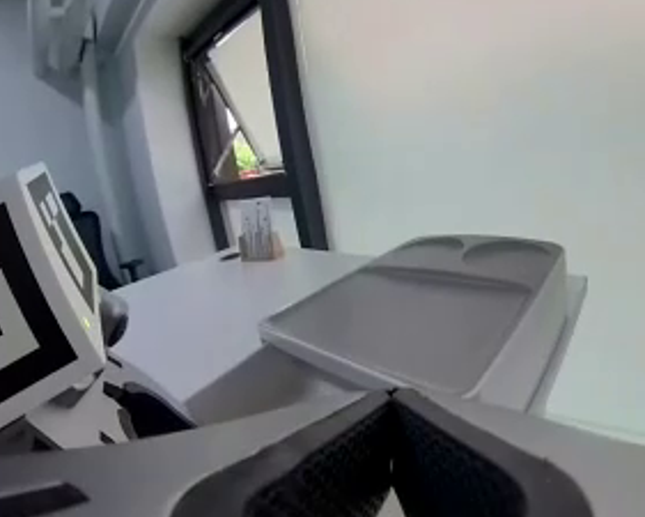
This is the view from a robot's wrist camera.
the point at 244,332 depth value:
503 millimeters.
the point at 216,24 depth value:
1427 millimeters.
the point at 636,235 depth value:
568 millimeters.
